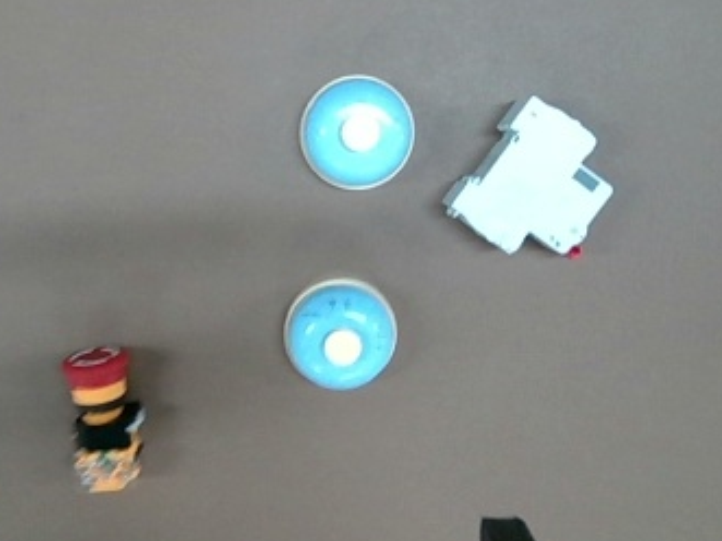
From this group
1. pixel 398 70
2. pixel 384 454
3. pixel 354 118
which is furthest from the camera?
pixel 384 454

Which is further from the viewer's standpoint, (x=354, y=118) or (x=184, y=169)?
(x=184, y=169)

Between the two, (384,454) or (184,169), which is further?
(384,454)

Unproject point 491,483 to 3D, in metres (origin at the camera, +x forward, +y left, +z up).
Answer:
(0.518, -0.077, -0.126)

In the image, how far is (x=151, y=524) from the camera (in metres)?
0.51

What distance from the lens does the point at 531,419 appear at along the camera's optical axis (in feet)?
1.69

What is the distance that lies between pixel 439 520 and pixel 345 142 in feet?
0.78

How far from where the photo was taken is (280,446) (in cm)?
50.7

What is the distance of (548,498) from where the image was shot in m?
0.52

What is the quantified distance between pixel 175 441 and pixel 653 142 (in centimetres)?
32.7

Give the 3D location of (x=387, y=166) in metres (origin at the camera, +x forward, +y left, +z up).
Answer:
(0.458, -0.013, 0.056)

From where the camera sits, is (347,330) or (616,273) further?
(616,273)

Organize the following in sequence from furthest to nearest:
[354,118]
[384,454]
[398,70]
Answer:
1. [384,454]
2. [398,70]
3. [354,118]

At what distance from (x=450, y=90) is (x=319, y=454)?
0.23 metres

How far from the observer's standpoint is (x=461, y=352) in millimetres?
505

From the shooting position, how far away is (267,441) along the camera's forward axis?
1.660 ft

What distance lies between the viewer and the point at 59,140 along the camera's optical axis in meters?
0.47

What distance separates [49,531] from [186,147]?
9.76 inches

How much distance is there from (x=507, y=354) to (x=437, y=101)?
0.15 m

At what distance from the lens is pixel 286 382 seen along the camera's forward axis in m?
0.50

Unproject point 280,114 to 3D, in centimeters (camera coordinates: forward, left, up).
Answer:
(47.7, 4.6, 8.9)

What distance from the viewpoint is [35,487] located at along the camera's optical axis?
500 millimetres

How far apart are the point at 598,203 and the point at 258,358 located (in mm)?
210
